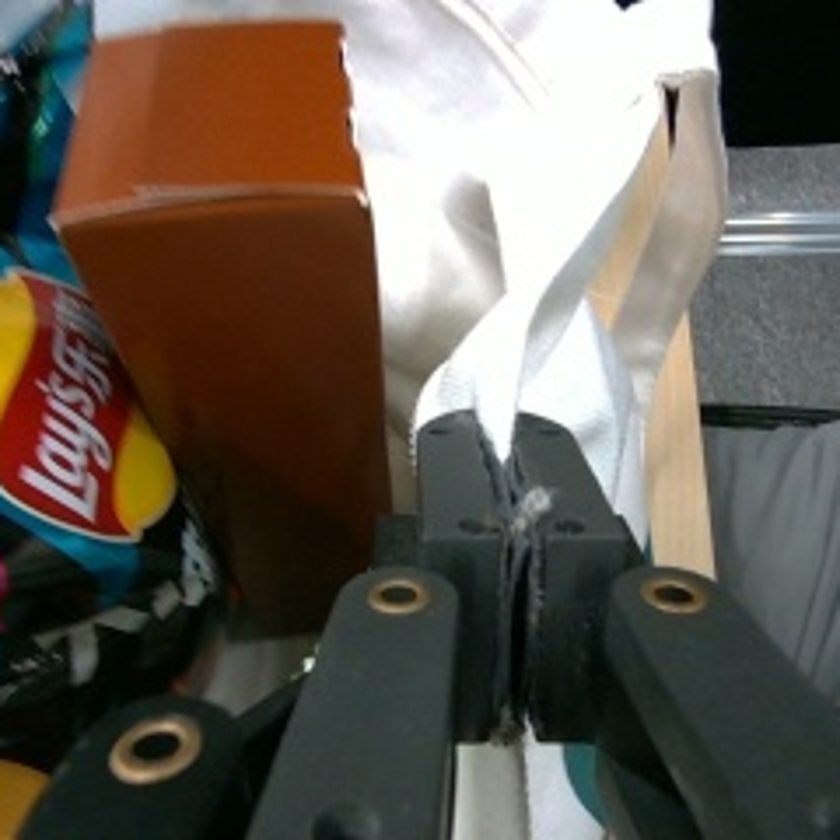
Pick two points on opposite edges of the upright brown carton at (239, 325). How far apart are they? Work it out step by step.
True span ≈ 4.6 cm
Opposite edges: (118, 345), (377, 304)
Span in pixels = sqrt((377 - 118)^2 + (345 - 304)^2) = 262 px
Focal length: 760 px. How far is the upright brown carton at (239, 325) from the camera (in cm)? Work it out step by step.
Distance = focal length * true span / span in pixels = 760 * 4.6 / 262 = 13.3 cm
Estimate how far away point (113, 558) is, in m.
0.14
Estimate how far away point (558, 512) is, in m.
0.08
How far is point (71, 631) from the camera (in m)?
0.14
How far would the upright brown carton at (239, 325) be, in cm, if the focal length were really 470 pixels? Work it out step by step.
Distance = focal length * true span / span in pixels = 470 * 4.6 / 262 = 8.3 cm
